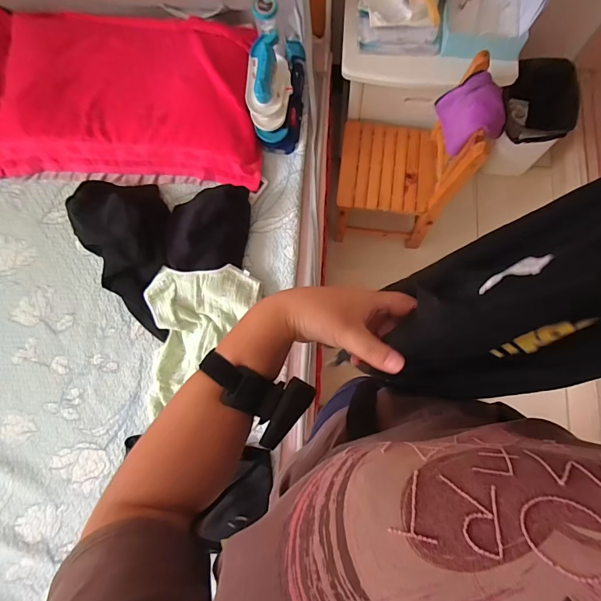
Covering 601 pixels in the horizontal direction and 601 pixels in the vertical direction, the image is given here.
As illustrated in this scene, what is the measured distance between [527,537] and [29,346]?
1151mm

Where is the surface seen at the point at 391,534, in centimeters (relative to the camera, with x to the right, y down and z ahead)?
(3.9, 10.0, 14.8)

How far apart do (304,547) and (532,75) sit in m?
1.449

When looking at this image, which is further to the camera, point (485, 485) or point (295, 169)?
point (295, 169)

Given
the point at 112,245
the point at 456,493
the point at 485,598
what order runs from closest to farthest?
the point at 485,598 < the point at 456,493 < the point at 112,245

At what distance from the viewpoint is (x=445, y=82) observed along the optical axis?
38.47 inches

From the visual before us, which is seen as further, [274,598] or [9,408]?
[9,408]

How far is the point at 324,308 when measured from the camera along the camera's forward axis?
0.324 meters

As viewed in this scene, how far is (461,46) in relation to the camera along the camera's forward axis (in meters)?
0.921

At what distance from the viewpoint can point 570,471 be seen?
0.165 metres

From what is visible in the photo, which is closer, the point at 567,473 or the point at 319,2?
the point at 567,473

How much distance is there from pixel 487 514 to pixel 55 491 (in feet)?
3.569

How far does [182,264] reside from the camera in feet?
3.066

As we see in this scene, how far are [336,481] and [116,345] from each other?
94.9 centimetres

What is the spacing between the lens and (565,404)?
3.581 ft

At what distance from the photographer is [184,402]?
0.322 metres

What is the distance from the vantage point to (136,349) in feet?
3.200

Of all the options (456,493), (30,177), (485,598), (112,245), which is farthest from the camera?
(30,177)

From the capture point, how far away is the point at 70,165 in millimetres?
1059

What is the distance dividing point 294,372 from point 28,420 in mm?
663

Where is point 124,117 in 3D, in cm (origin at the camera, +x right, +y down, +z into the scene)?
(-45.1, -46.9, 101.6)

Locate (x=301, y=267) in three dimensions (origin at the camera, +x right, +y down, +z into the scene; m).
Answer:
(0.006, -0.083, 0.979)

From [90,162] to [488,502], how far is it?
3.914ft
